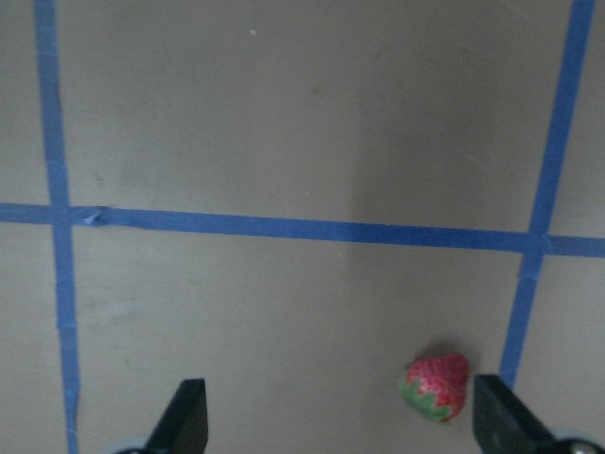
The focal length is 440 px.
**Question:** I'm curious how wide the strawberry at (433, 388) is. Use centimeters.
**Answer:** Roughly 3.1 centimeters.

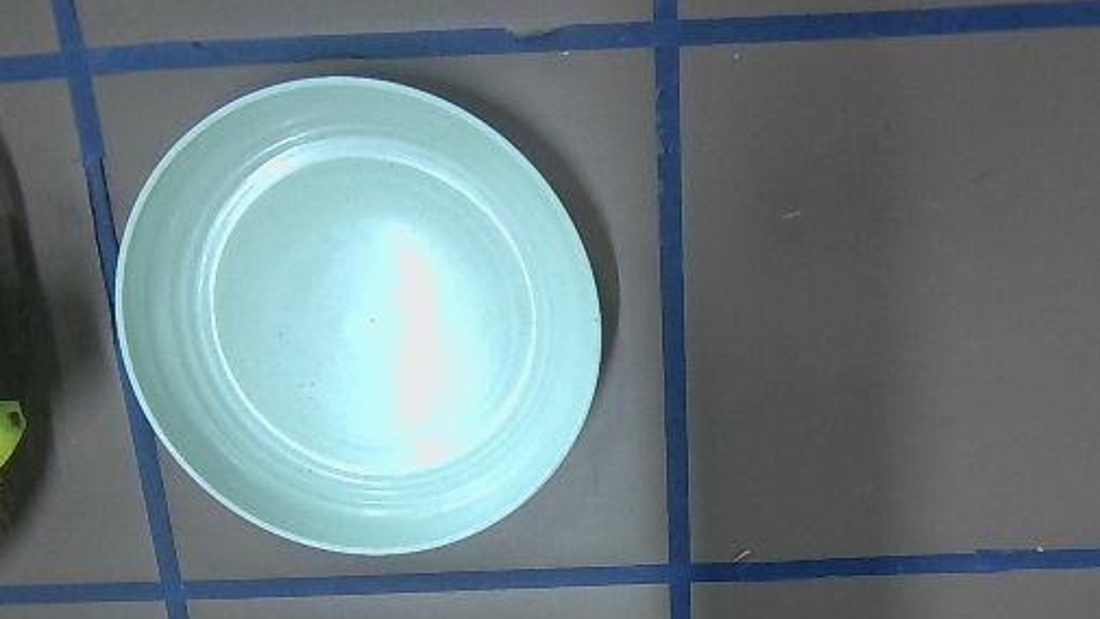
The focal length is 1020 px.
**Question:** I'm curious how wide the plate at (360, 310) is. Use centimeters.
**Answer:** Roughly 19.8 centimeters.

